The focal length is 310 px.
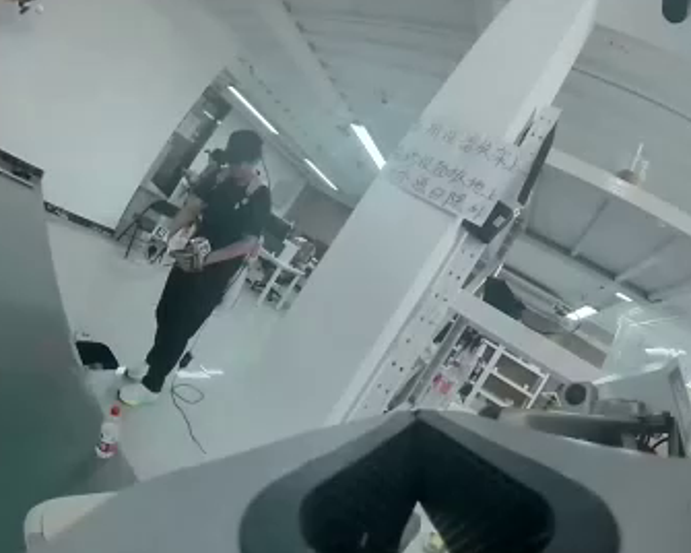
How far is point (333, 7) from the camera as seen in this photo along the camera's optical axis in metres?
1.95

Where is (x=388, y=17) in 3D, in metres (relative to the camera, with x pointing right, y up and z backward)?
(0.232, 1.797, -1.755)

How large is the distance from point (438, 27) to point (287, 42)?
1642 millimetres

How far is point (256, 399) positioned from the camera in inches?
27.74

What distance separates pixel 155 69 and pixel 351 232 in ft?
11.98

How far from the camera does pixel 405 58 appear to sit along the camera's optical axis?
2.08 meters

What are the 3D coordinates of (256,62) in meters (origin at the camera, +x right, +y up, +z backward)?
(-1.317, 2.898, -3.781)

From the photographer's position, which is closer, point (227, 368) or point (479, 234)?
point (479, 234)

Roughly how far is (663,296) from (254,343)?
352.3cm

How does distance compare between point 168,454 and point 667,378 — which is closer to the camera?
point 667,378

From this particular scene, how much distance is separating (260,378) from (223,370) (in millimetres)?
2196

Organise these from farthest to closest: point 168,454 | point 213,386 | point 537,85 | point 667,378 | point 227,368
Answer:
point 227,368 → point 213,386 → point 168,454 → point 537,85 → point 667,378

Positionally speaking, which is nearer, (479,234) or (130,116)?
(479,234)

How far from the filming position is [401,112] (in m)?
2.90

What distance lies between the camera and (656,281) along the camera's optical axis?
0.74 meters

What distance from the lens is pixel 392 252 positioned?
64.4 centimetres

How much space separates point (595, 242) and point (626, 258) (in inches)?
4.86

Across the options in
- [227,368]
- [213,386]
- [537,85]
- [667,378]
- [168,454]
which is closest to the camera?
[667,378]

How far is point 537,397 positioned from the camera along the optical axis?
4320mm

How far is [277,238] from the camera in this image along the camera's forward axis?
4860mm

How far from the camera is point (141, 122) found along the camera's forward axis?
3.05 meters

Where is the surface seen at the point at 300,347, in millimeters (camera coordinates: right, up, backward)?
(-101, -156, -686)

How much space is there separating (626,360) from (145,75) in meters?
4.39
